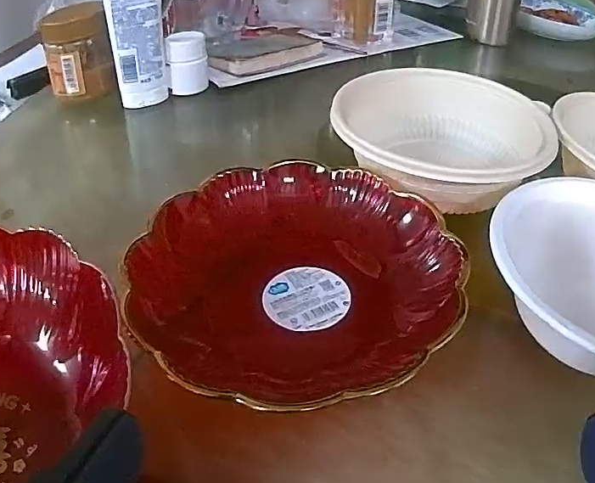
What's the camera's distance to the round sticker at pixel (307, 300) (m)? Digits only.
0.250

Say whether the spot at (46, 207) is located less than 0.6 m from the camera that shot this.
Yes.

